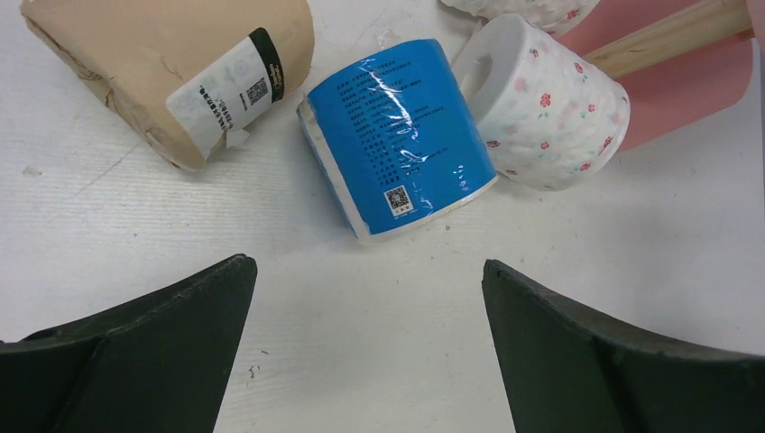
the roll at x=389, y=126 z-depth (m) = 0.226
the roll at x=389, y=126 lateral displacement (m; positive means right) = +0.009
